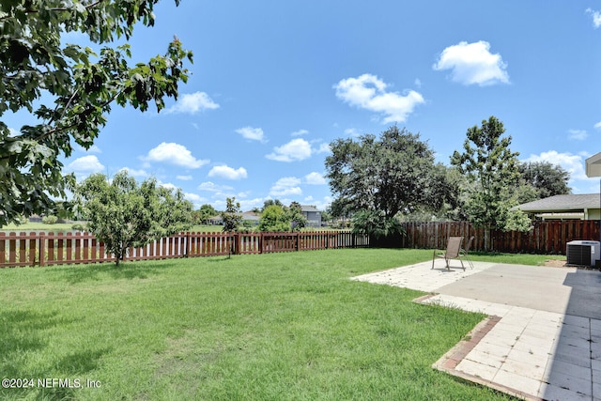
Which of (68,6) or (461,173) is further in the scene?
(461,173)

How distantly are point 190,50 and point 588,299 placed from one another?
283 inches

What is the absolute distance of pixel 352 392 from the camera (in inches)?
88.4

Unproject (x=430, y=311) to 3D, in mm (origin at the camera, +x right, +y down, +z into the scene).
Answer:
(1870, 1593, 4199)

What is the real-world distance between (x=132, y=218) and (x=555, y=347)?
8614mm

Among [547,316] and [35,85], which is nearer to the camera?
[35,85]

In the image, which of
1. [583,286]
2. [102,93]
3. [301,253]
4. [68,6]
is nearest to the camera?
[68,6]

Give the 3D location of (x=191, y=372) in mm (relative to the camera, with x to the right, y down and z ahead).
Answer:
(-950, 1492, 2535)

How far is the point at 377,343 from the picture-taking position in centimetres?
311

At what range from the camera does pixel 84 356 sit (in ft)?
9.13

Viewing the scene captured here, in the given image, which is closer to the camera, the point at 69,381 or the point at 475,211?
the point at 69,381

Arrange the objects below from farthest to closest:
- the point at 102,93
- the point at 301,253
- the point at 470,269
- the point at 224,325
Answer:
1. the point at 301,253
2. the point at 470,269
3. the point at 224,325
4. the point at 102,93

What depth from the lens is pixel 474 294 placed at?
5.34 m

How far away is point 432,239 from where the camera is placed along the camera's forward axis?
55.3 ft

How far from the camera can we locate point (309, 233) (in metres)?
15.0

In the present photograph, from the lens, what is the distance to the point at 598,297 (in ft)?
17.3

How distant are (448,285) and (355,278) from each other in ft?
6.43

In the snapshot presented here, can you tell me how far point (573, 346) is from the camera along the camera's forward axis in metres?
3.10

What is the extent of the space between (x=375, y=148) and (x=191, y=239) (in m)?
14.8

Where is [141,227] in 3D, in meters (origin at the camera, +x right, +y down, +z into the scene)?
(-4.32, 0.74, 7.93)

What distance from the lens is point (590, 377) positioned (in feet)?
8.04

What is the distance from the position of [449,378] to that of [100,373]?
2943mm

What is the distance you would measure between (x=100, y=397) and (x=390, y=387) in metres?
2.18
